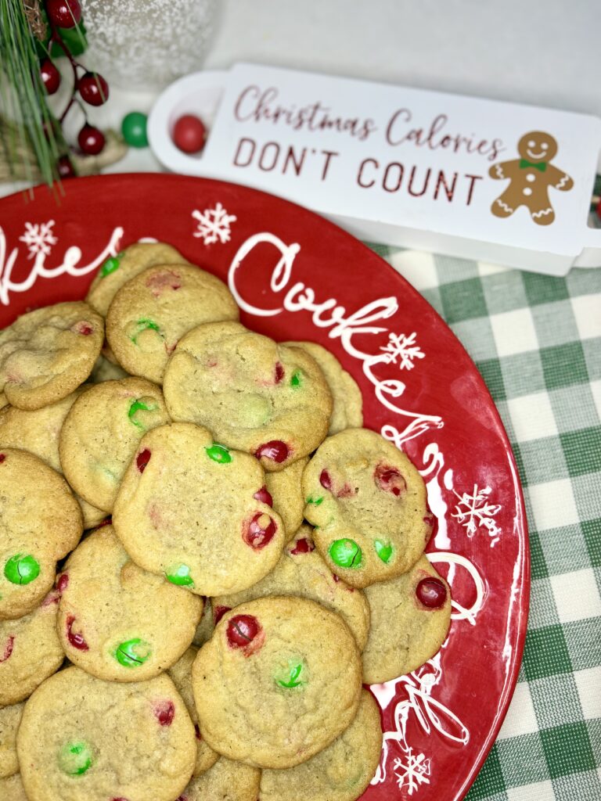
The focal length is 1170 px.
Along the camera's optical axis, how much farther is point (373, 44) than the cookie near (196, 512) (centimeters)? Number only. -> 13.3
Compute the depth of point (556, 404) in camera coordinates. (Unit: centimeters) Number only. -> 51.1
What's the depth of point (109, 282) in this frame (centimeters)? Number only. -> 49.6
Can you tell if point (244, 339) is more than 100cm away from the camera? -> no
